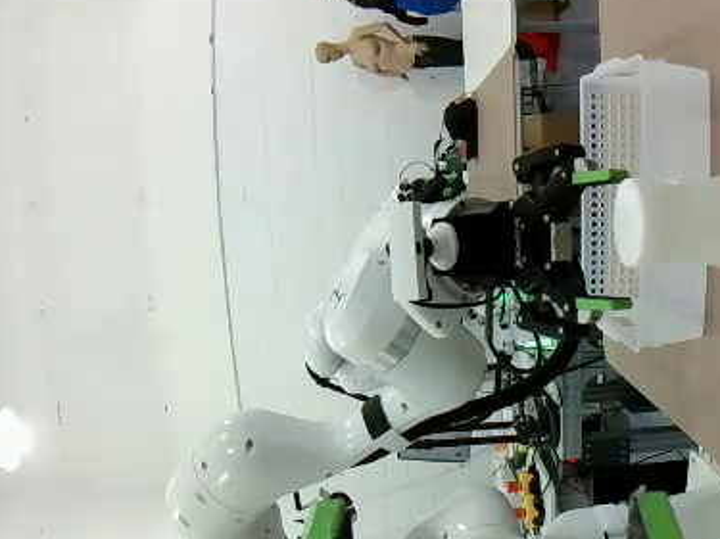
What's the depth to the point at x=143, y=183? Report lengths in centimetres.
376.4 centimetres
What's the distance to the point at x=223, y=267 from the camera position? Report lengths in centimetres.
386.9 centimetres
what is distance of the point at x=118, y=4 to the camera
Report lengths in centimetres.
357.6 centimetres
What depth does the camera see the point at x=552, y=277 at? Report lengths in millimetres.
519 millimetres
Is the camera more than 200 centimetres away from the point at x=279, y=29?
yes
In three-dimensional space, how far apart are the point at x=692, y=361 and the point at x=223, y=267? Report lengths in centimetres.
339.8 centimetres
